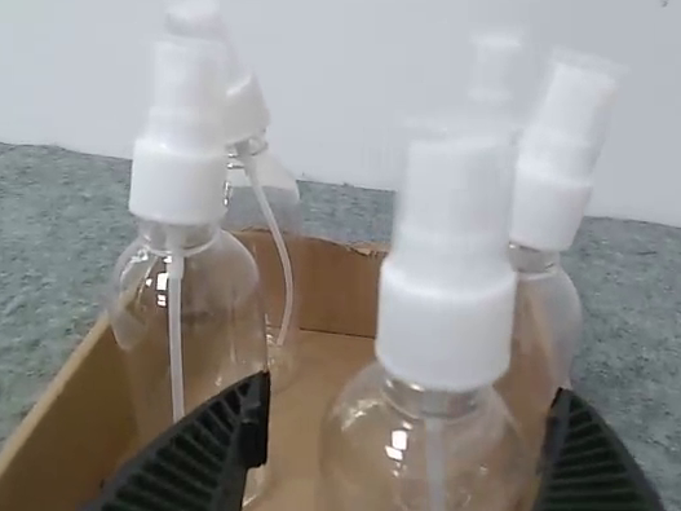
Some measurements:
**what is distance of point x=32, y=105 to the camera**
40.8 cm

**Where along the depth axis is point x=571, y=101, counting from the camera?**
11.9 cm

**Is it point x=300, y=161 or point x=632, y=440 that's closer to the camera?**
Point x=632, y=440

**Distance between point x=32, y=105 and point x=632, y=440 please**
41.3 cm

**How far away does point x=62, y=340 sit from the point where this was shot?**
25.8 cm

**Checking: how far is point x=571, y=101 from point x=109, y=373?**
15.7 cm

